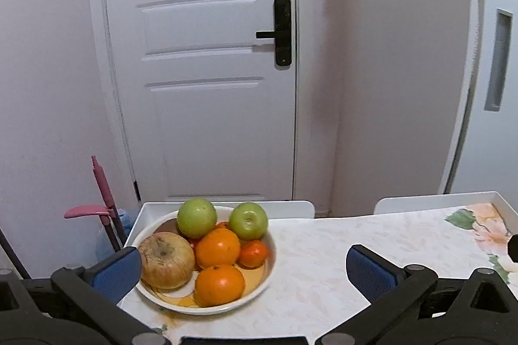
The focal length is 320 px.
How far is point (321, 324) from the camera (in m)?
0.341
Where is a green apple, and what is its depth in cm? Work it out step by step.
Pixel: (249, 218)
Opposite edges: (235, 207), (263, 235)
Span in the image = √((263 − 235)² + (235 − 207)²) = 40 px
True span ≈ 5.2 cm
Depth = focal length × true span ÷ span in the image = 320 × 5.2 ÷ 40 = 41.6 cm
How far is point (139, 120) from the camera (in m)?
1.347
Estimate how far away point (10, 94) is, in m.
0.680
